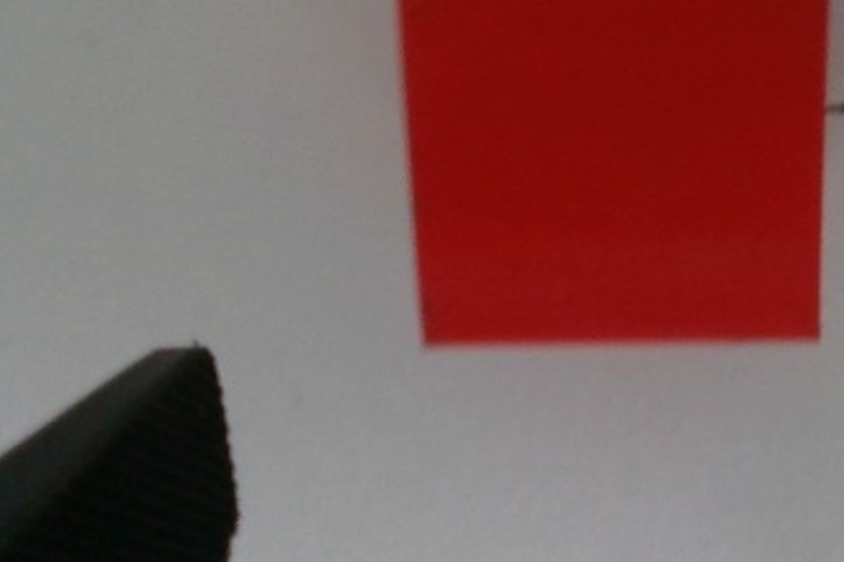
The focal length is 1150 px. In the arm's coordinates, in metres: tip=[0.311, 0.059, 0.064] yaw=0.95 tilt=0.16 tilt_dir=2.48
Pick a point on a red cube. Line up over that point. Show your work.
Red cube: at (613, 133)
Spot straight below the gripper: (632, 267)
Gap right in the image ≈ -0.004 m
Gap up in the image ≈ 0.032 m
Image right, in the arm's axes = (cos(yaw), sin(yaw)) = (cos(0.95), sin(0.95)) = (0.582, 0.813)
Image up, in the arm's axes = (-sin(yaw), cos(yaw)) = (-0.813, 0.582)
Move = gap right × image right + gap up × image up = -0.004 × (0.582, 0.813) + 0.032 × (-0.813, 0.582) = (-0.028, 0.015) m
New position = tip + move = (0.311, 0.059) + (-0.028, 0.015) = (0.283, 0.074) m
Length of the move = √((-0.028)² + 0.015²) = 0.032 m
Lined up before the move (within 0.02 m)? 0.032 ≥ 0.02, so no
